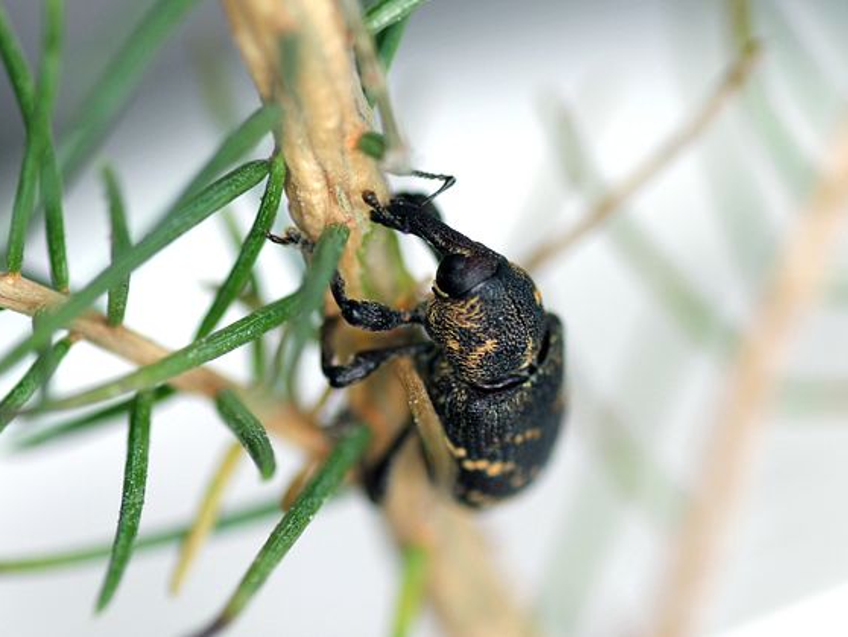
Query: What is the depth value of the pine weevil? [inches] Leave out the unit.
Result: 2.6
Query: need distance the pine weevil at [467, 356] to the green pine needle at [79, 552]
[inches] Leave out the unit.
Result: 0.7
